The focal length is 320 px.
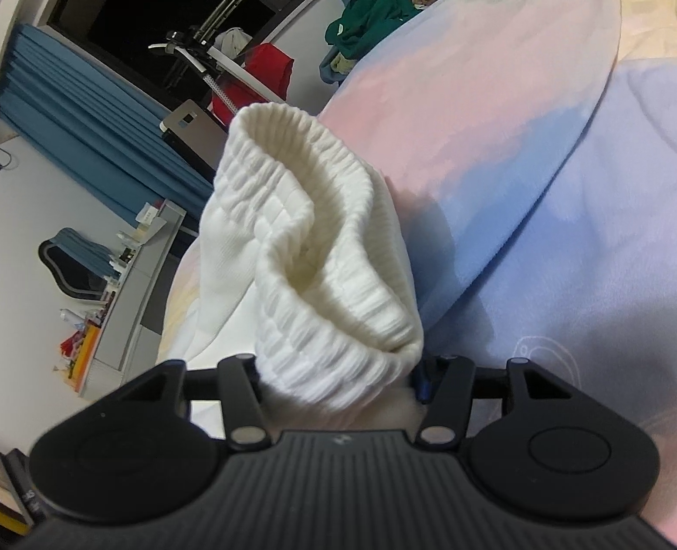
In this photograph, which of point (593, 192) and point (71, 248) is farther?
point (71, 248)

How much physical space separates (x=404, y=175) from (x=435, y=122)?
0.07 meters

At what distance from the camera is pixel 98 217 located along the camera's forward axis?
182.5 cm

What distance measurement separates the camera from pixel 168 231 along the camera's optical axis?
69.15 inches

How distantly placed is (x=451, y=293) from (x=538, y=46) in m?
0.27

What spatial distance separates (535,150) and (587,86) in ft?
0.27

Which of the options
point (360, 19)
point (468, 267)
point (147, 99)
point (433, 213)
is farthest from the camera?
point (147, 99)

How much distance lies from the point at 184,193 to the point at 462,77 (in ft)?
6.71

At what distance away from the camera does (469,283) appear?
0.18 meters

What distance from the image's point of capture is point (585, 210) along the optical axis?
0.458ft

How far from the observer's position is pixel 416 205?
245 millimetres

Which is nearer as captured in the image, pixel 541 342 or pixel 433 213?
pixel 541 342

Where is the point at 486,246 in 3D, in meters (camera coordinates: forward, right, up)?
(0.180, 0.089, 0.017)

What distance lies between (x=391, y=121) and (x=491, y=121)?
0.14m

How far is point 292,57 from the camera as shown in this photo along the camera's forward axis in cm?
143.7

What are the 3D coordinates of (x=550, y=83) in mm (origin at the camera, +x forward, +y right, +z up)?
(189, 173, 157)

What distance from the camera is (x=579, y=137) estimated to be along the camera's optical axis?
0.511 feet

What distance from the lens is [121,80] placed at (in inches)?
55.08

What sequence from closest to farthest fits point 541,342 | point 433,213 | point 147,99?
1. point 541,342
2. point 433,213
3. point 147,99

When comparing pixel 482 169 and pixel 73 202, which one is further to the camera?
pixel 73 202

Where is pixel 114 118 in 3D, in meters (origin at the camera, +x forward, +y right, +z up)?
(1.499, -1.407, 0.967)

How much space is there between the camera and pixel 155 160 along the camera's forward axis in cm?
175.3

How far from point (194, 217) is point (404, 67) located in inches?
78.52
